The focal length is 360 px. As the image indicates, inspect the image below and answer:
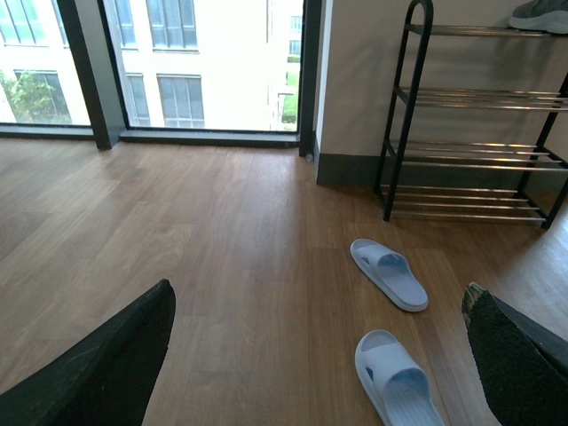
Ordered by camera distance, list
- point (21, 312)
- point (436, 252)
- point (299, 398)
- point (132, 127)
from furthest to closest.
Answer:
1. point (132, 127)
2. point (436, 252)
3. point (21, 312)
4. point (299, 398)

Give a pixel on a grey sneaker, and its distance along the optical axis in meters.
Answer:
[541, 13], 0.862 meters

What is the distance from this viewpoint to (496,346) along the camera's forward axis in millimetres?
84

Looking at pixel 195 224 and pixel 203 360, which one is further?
pixel 195 224

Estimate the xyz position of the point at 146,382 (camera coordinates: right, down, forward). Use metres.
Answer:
(-0.033, 0.040, 0.085)

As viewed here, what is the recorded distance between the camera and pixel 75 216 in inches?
41.97

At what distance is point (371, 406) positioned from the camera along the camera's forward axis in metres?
0.593

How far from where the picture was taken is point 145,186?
1.237 meters

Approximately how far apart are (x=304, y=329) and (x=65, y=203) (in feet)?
2.939

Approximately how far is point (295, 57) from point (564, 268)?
1341mm

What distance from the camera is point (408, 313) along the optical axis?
0.755 m

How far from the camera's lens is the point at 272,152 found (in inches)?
58.98

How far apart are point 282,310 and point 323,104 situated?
0.682m

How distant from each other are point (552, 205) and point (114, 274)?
1314mm

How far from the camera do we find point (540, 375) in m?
0.072

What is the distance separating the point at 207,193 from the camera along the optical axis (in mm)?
1193

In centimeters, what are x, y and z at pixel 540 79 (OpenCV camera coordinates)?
(74.5, -40.1, 101.9)

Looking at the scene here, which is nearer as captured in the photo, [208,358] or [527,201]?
[208,358]
